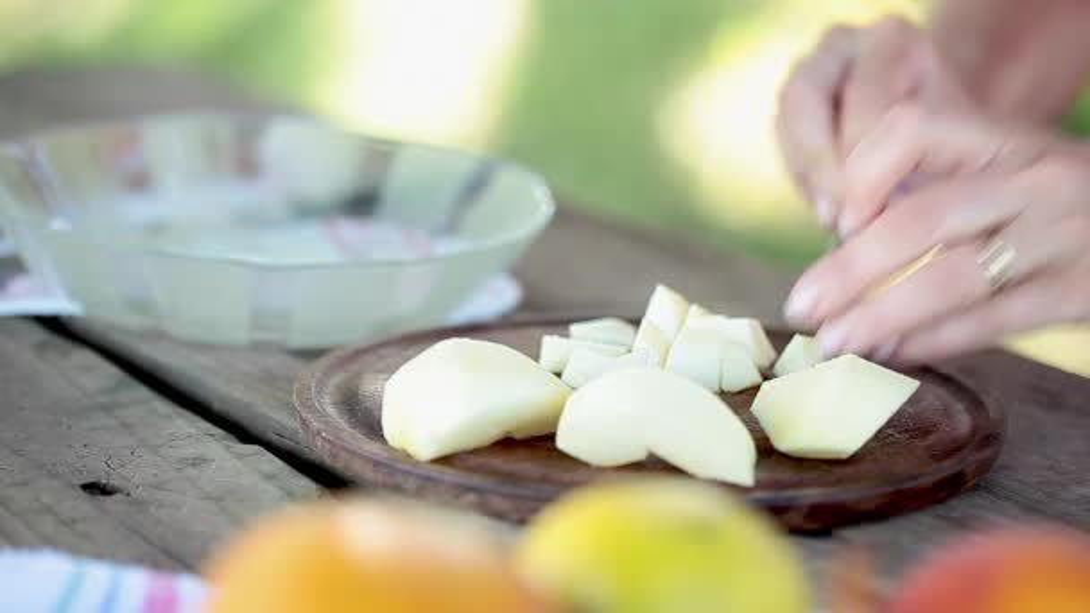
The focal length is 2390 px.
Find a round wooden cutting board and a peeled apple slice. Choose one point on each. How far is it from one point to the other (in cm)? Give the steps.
Round wooden cutting board: at (544, 475), depth ~ 84.8 cm
Peeled apple slice: at (657, 425), depth ~ 84.4 cm
Difference across the image ~ 4.4 cm
Depth difference = 84.8 - 84.4 = 0.4 cm
Distance = sqrt(difference across the image**2 + depth difference**2) = sqrt(4.4**2 + 0.4**2) = 4.4 cm
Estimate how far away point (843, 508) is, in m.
0.841
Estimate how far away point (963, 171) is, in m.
0.983
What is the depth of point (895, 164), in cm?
96.9
